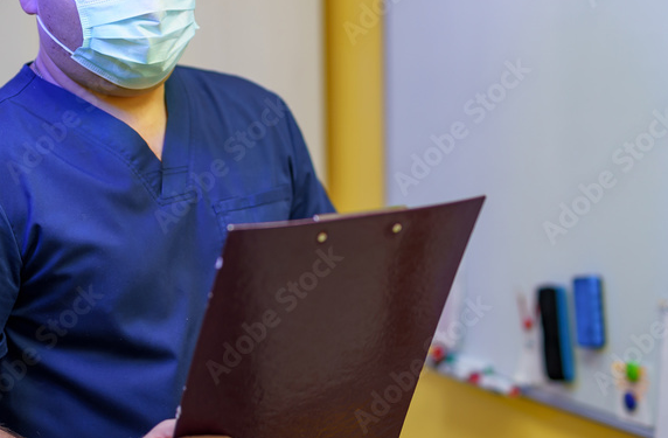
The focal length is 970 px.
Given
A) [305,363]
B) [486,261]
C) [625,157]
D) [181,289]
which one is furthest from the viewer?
[486,261]

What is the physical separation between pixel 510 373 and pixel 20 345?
1.19 meters

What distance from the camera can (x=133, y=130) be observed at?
114cm

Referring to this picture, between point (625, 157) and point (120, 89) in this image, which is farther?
point (625, 157)

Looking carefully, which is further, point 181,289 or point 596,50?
point 596,50

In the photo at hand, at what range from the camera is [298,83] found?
2.35 m

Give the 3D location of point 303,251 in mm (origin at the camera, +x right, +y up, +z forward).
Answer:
(-26, -27, 826)

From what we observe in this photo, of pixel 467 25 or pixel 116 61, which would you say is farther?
pixel 467 25

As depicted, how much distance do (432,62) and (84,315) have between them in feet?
4.13

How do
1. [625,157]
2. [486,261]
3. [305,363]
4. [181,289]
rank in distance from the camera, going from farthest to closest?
1. [486,261]
2. [625,157]
3. [181,289]
4. [305,363]

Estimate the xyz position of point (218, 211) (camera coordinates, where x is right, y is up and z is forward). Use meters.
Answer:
(-0.14, 0.01, 1.16)

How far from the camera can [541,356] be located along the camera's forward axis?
1918 mm

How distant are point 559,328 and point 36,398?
3.59 feet

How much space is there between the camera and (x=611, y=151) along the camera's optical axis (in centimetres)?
174

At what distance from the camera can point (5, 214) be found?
1006 mm

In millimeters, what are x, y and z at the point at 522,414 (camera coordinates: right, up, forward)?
(383, -395, 2002)

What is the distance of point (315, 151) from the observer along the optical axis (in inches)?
93.7

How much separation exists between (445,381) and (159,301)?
1230mm

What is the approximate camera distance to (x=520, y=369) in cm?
196

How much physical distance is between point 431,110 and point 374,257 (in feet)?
4.26

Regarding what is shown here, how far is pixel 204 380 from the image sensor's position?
0.84 m

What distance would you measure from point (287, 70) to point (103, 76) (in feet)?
4.04

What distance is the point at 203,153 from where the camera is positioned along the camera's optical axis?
1.19 m
